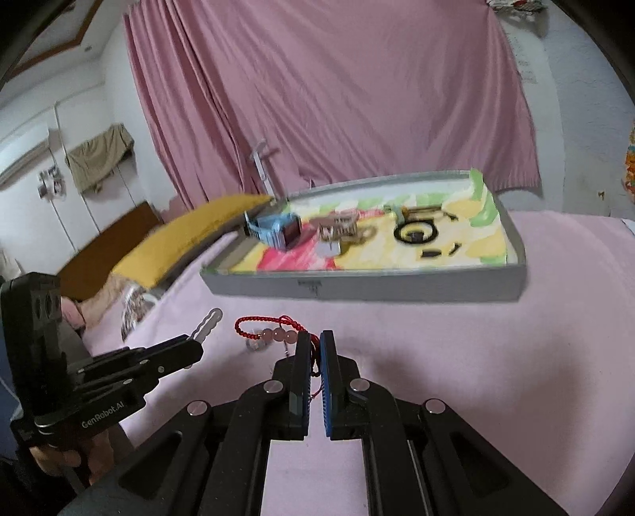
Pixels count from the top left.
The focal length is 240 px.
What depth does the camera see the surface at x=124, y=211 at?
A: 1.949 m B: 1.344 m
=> A
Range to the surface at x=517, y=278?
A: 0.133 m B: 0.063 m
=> A
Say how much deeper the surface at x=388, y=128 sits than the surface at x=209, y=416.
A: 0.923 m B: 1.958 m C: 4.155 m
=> A
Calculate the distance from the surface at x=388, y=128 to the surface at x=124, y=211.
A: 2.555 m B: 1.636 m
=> A
